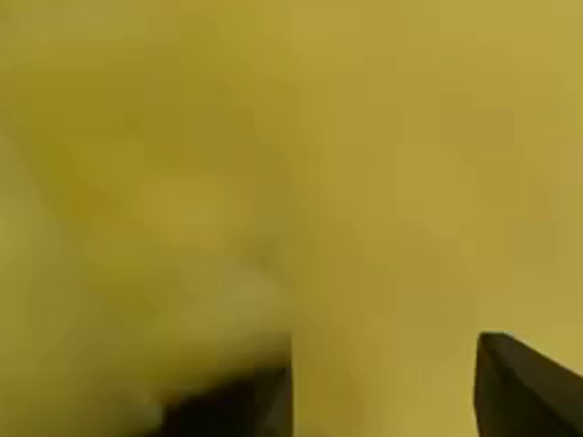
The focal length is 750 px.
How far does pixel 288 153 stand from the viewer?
0.156 metres

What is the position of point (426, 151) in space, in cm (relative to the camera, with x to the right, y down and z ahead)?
(3.0, -1.5, 16.6)

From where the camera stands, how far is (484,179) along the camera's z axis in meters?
0.169

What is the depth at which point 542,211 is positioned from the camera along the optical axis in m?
0.173

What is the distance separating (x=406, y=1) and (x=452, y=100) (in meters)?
0.025

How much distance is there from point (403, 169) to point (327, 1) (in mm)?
41

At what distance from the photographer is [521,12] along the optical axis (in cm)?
18.1

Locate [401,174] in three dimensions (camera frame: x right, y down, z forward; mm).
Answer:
(24, -10, 162)

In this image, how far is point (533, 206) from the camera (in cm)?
17.2

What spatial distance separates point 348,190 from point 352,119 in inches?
0.63

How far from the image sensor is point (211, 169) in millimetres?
151

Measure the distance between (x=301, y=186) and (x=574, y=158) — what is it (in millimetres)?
71

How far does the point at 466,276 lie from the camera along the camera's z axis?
16.3cm

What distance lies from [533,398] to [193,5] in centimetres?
11.0

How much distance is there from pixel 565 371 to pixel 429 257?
0.073 m

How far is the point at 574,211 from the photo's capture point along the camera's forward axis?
0.176 m

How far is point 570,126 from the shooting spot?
0.180 m

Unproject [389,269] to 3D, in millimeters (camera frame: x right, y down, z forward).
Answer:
(21, 11, 158)
